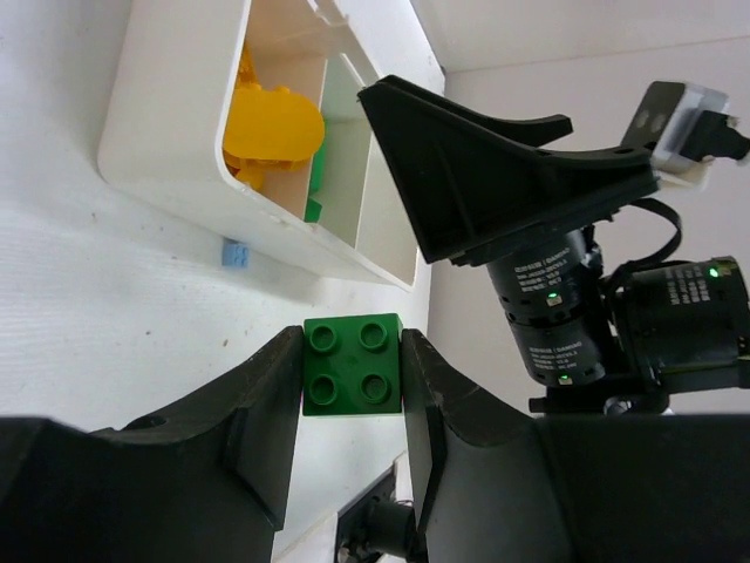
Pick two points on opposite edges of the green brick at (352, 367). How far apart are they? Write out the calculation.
Physical size ≈ 3.2 cm
Edge pixels: (352, 317), (352, 414)
Size in the image = 414 − 317 = 97 px
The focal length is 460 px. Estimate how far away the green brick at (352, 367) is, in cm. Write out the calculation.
Distance = focal length × physical size / size in the image = 460 × 3.2 / 97 = 15.2 cm
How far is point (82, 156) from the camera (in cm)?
22.7
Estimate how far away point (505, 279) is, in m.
0.26
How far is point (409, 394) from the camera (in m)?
0.12
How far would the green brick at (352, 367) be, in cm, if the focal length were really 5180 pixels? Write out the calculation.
Distance = focal length × physical size / size in the image = 5180 × 3.2 / 97 = 170.9 cm
